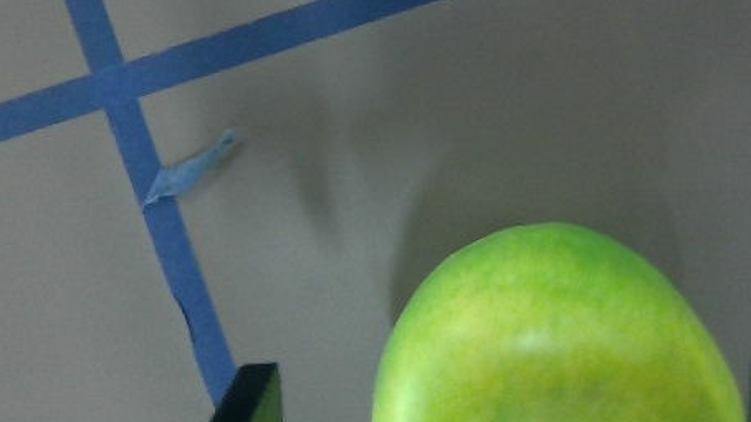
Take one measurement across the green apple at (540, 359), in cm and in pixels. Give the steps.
Actual size ≈ 7.4 cm
Endpoints: (382, 359), (723, 359)
Apparent size = 723 − 382 = 341 px
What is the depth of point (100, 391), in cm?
21.0
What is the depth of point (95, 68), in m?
0.20
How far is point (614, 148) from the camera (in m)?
0.20
